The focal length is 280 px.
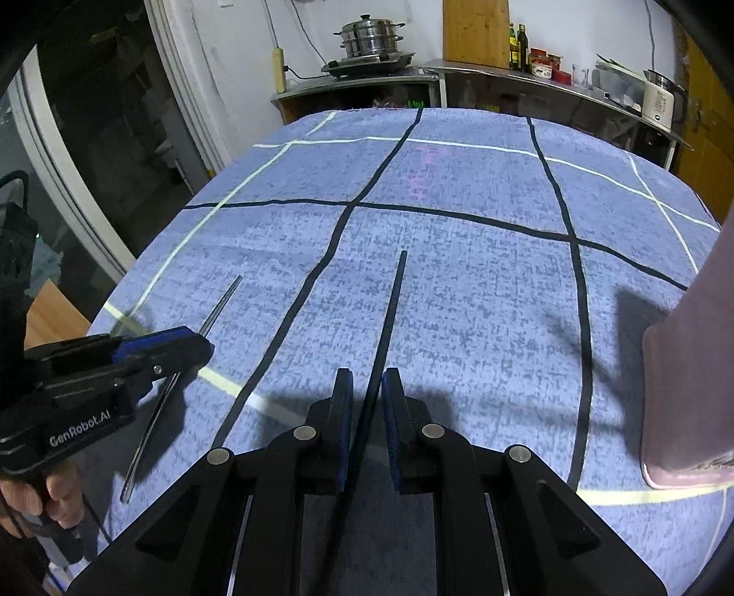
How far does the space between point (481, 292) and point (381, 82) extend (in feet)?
3.516

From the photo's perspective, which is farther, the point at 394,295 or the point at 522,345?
the point at 394,295

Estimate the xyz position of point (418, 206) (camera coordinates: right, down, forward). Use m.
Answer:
(0.040, -0.076, 0.198)

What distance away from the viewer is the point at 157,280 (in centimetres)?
20.8

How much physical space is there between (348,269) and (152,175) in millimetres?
3468

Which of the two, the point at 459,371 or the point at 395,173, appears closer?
the point at 459,371

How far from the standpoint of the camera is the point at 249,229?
220 mm

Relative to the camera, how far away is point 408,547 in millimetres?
80

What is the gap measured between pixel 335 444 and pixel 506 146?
0.332m

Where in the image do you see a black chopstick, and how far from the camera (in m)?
[392, 311], 0.149 m

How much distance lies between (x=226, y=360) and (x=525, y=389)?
0.158 meters

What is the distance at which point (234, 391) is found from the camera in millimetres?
135

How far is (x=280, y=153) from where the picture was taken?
0.324 metres

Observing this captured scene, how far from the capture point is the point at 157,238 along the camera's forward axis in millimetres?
259

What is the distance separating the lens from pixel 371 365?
13.3cm

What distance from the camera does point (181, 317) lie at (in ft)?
0.571

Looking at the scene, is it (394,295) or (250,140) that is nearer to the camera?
(394,295)

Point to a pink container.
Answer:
(688, 367)

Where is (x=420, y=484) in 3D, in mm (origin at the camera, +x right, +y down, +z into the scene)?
(15, 47, 64)
